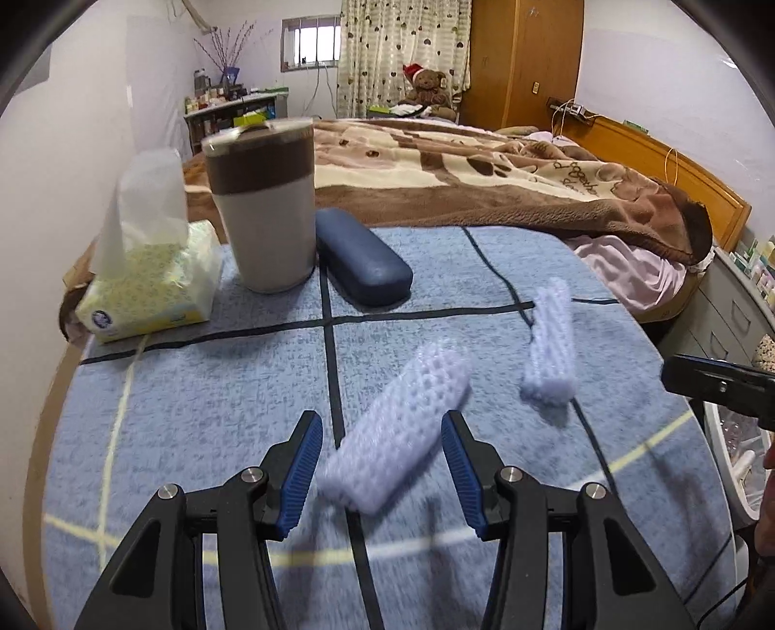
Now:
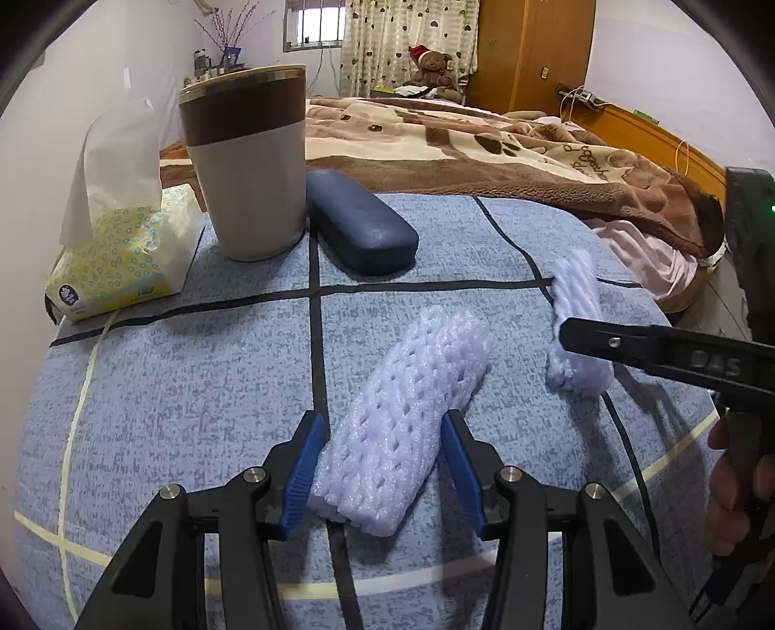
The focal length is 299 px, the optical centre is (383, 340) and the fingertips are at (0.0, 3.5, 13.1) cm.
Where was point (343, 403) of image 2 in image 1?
[354, 411]
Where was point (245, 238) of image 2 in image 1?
[265, 274]
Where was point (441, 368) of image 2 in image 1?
[433, 385]
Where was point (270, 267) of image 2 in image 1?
[288, 299]
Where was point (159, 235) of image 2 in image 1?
[190, 270]
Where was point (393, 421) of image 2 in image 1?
[395, 426]
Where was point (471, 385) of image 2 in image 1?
[457, 396]
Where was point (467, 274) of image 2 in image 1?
[454, 303]
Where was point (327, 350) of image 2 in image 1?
[340, 369]
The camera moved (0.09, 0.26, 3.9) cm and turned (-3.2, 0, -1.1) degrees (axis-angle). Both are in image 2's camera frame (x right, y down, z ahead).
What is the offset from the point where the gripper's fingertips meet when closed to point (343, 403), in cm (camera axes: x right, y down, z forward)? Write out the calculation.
Match in image 1: (354, 411)
Lens distortion: too large to triangulate
Depth by eye ≈ 13.3 cm
Right of the camera ≈ -1.9 cm
Down from the camera ≈ 2.9 cm
Offset = (right, down, depth) − fingertips = (-1.9, 2.9, 13.3) − (0.0, 3.5, 13.1) = (-1.9, -0.6, 0.2) cm
Is that point where the fingertips would close? yes
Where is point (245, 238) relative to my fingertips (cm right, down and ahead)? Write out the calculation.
Match in image 1: (265, 274)
Lens distortion: too large to triangulate
Depth by eye ≈ 18.1 cm
Right of the camera ≈ -9.5 cm
Down from the camera ≈ -7.0 cm
Offset = (right, down, depth) − fingertips = (-9.5, -7.0, 18.1) − (0.0, 3.5, 13.1) = (-9.5, -10.5, 5.0) cm
Is that point where the fingertips would close? no
